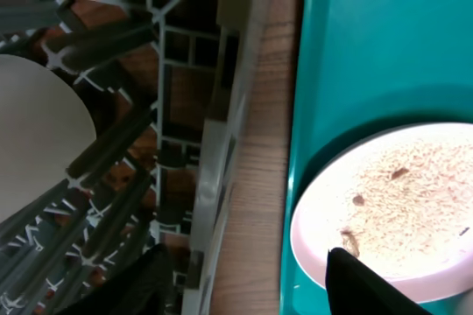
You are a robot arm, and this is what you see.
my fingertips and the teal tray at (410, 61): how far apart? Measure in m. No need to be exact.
0.16

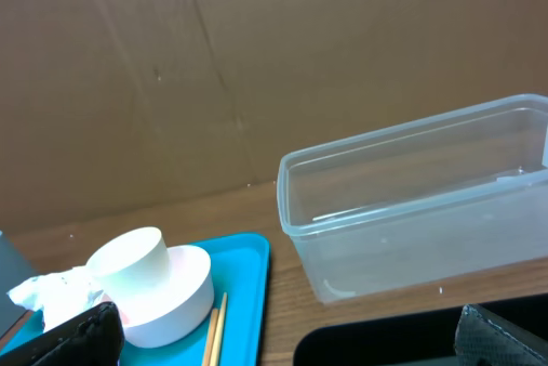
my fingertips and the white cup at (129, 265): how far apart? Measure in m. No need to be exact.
0.27

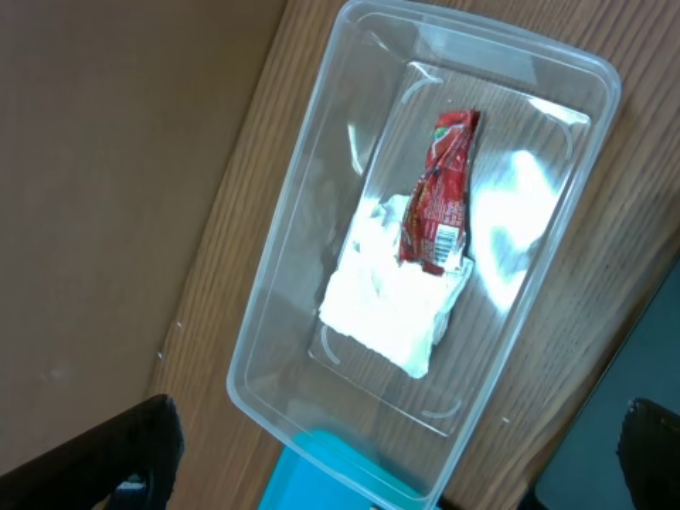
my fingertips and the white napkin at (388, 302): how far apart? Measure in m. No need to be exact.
0.29

